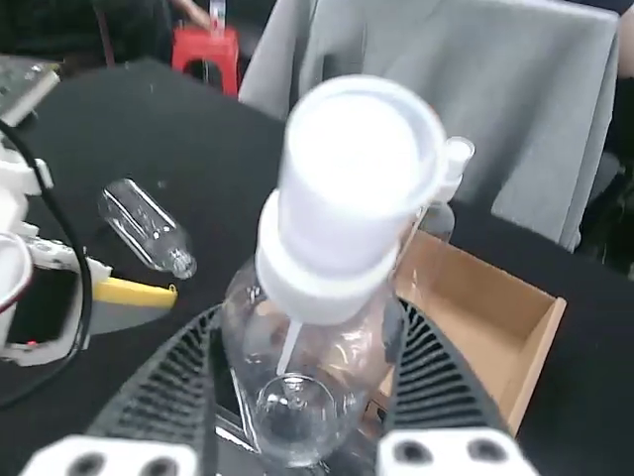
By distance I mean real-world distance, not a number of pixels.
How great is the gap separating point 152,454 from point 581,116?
624 millimetres

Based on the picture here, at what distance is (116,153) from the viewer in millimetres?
466

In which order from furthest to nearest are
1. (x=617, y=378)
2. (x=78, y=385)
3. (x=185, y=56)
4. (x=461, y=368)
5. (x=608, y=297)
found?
(x=185, y=56) → (x=608, y=297) → (x=617, y=378) → (x=78, y=385) → (x=461, y=368)

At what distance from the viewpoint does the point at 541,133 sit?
0.59 meters

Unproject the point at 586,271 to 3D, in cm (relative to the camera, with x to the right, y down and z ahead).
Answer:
(25.5, 3.5, 41.8)

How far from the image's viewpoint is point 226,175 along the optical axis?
1.511ft

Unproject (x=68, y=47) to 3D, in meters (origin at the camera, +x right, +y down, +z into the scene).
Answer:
(-0.646, -0.496, 1.207)

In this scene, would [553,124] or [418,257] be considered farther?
[553,124]

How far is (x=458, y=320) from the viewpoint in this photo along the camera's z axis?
13.82 inches

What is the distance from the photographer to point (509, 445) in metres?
0.07

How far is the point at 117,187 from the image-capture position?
0.38 metres

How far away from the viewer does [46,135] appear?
477mm

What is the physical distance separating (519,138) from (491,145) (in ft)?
0.12

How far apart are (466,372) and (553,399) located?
264mm

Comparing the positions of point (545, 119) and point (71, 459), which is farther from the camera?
point (545, 119)

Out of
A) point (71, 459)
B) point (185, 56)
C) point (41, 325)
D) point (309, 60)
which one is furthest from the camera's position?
point (185, 56)

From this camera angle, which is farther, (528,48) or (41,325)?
(528,48)

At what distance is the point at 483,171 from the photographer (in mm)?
661

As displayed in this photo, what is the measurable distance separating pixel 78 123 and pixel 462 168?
16.50 inches

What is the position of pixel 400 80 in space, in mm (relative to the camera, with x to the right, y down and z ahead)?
(129, -217, 646)

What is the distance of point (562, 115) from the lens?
0.57 meters

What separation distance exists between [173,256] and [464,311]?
0.23 m

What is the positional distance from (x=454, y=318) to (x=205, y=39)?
4.005 ft
